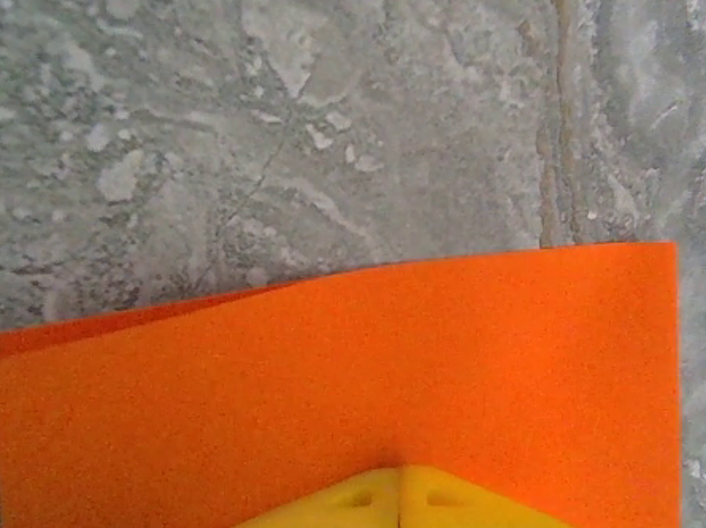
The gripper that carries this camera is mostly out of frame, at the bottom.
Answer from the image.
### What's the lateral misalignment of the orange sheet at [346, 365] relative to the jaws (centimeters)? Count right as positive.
-0.6

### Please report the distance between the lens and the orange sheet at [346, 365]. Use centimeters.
7.8

